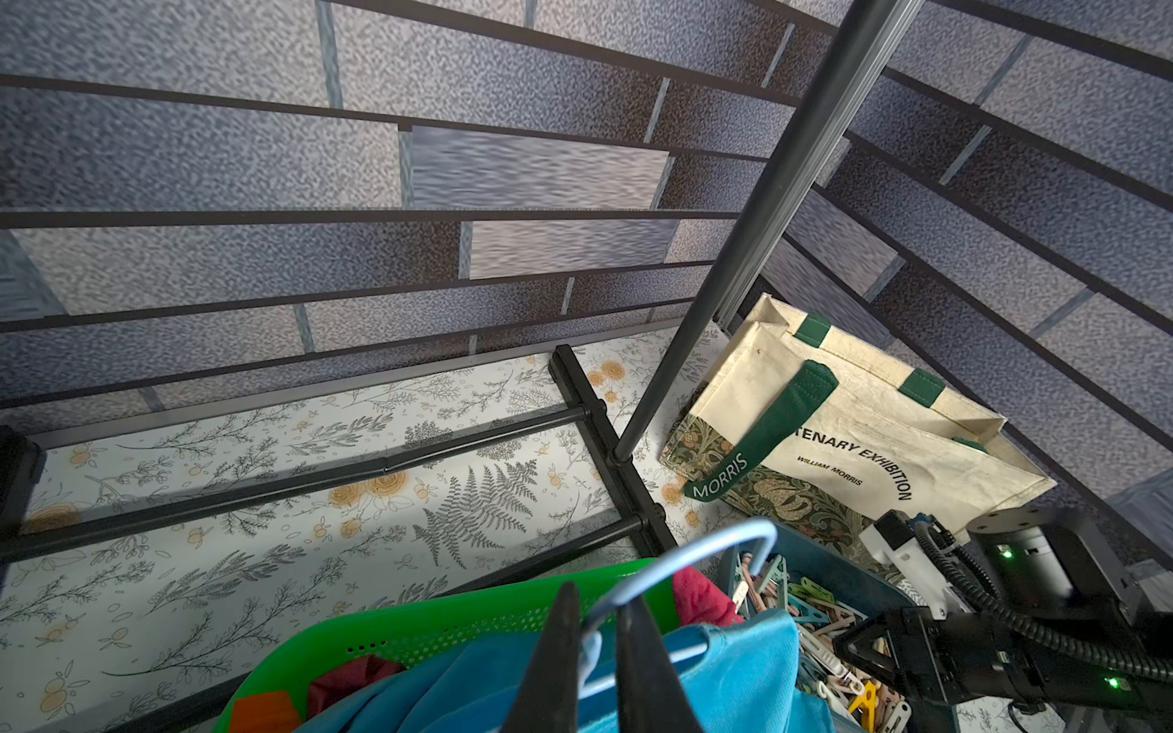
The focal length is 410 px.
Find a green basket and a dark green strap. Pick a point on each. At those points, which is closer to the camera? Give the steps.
Green basket: at (409, 632), depth ≈ 31.0 cm
Dark green strap: at (812, 385), depth ≈ 43.8 cm
Depths: 31.0 < 43.8
Closer to the camera: green basket
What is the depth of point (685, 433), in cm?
56.1
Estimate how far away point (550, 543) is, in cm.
46.8
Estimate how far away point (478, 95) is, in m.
0.41
